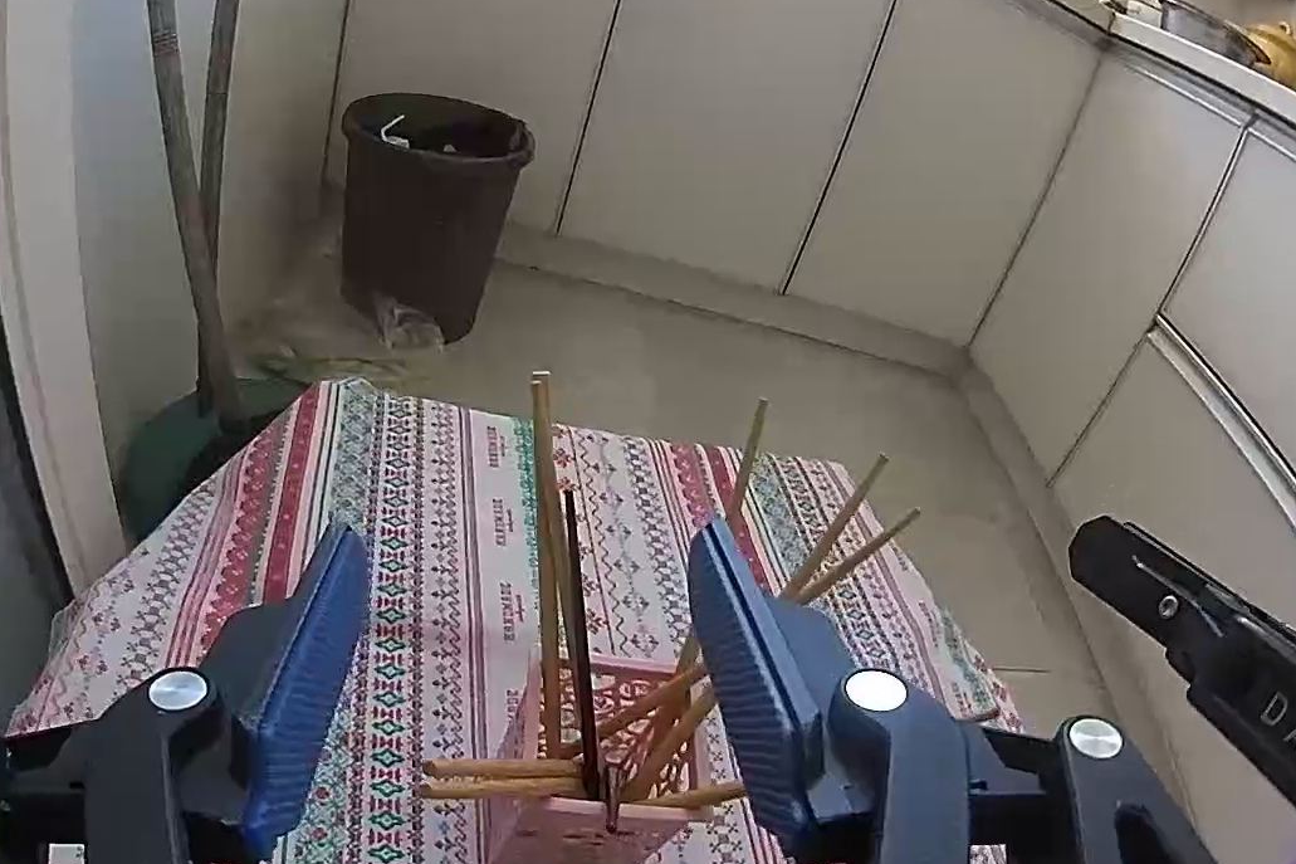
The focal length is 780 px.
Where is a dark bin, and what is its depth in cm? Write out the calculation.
Position in the image: (424, 203)
Opposite edges: (346, 187), (499, 234)
Span in pixels = sqrt((499 - 346)**2 + (234 - 187)**2) = 160 px
Physical span ~ 21.1 cm
Depth = focal length * physical span / span in pixels = 780 * 21.1 / 160 = 102.9 cm
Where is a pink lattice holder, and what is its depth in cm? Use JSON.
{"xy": [536, 833], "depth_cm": 27.6}
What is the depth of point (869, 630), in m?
0.474
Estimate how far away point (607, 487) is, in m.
0.542
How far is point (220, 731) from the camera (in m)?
0.075
